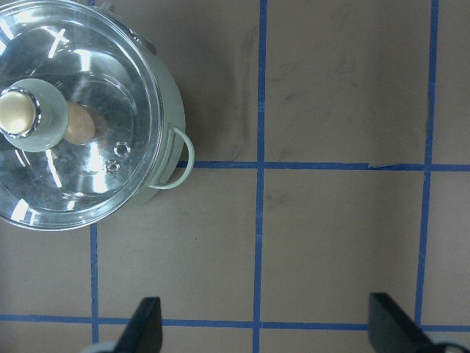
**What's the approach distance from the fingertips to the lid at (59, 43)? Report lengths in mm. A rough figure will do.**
260 millimeters

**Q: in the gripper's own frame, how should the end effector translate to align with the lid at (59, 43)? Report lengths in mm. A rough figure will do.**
222 millimeters to the left; 193 millimeters up

